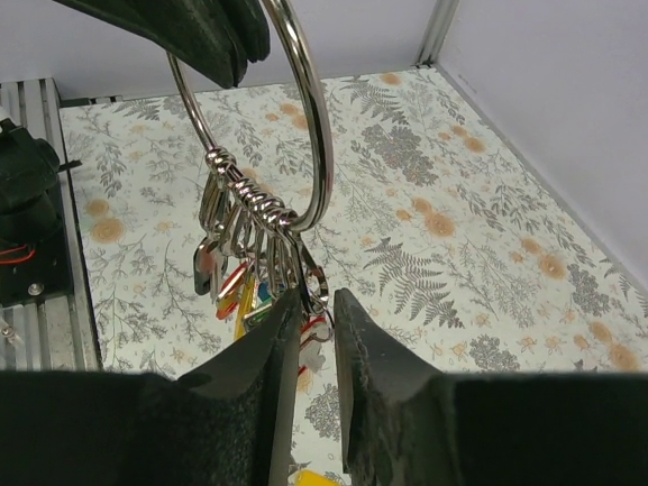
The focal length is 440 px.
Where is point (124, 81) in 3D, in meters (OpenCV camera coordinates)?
(-0.342, -0.276, 0.742)

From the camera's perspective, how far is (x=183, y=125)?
679 millimetres

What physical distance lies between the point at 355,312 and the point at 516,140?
79.7 cm

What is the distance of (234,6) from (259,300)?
0.10 meters

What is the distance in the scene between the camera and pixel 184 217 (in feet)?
1.88

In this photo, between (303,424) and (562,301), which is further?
(562,301)

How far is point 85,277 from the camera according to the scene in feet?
1.65

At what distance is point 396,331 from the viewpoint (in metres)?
0.53

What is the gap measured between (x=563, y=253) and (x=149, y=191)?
602 mm

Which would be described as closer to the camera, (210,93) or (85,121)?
(85,121)

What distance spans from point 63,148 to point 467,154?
0.63 metres

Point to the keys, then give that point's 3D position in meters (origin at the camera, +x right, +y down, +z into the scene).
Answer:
(238, 293), at (-0.036, 0.021, 0.187)

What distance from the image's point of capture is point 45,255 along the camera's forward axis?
1.620 feet

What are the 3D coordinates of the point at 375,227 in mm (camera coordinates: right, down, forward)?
(73, -22, 621)

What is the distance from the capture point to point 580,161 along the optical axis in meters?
0.71

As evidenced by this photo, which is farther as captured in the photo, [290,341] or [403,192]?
[403,192]

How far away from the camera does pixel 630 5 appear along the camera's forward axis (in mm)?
591

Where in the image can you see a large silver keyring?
(315, 136)

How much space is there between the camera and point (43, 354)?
0.44m
